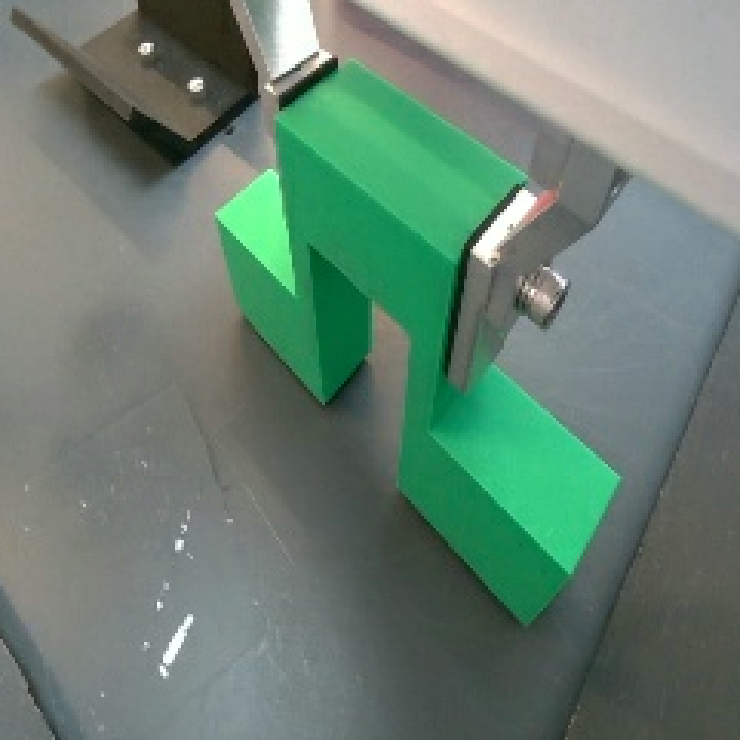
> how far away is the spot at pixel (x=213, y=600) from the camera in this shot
17.5 cm
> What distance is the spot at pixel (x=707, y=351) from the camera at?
22.3 cm
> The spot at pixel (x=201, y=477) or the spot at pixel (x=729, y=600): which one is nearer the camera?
the spot at pixel (x=729, y=600)
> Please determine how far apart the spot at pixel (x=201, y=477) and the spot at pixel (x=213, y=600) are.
3.9 cm
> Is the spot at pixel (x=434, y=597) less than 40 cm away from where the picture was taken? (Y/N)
Y
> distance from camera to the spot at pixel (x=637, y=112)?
6.5 cm
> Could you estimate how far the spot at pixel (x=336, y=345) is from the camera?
19.2 cm
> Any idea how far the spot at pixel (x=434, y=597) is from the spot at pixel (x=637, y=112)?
14.3 cm
